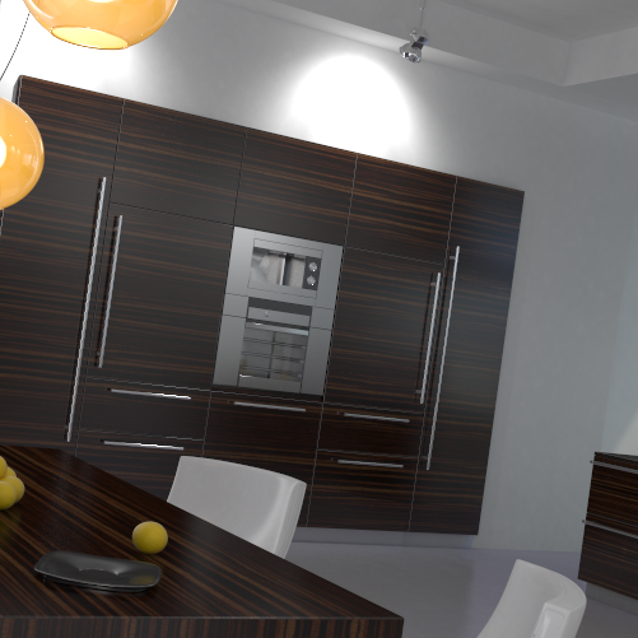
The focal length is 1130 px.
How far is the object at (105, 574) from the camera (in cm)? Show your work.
Edges: (35, 564), (158, 581)
Actual size ≈ 23.5 cm
Size in pixels = sqrt((158 - 35)^2 + (581 - 564)^2) = 124 px
Depth = focal length * actual size / size in pixels = 1130 * 23.5 / 124 = 214.2 cm
